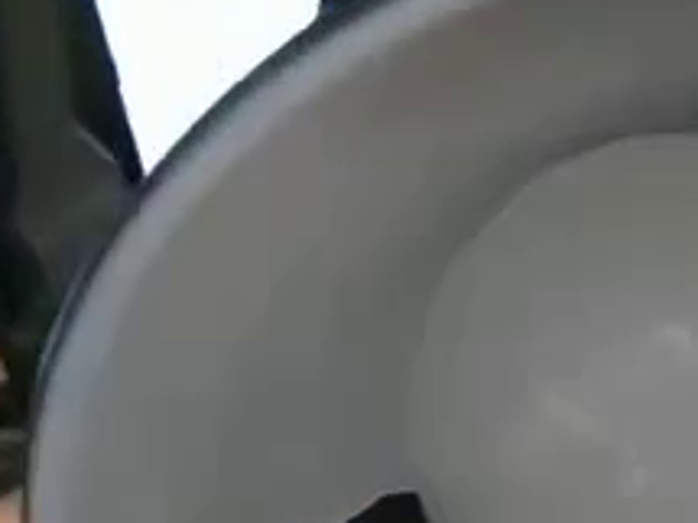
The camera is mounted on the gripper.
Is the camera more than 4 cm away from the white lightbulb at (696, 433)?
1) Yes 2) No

1

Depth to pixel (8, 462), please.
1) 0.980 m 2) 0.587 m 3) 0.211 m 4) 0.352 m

2

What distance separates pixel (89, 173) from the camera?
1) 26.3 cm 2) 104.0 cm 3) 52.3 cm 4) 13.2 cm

3

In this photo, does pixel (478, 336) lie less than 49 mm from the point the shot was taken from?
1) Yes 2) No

2

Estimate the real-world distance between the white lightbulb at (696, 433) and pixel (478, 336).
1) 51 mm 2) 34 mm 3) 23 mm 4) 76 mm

3

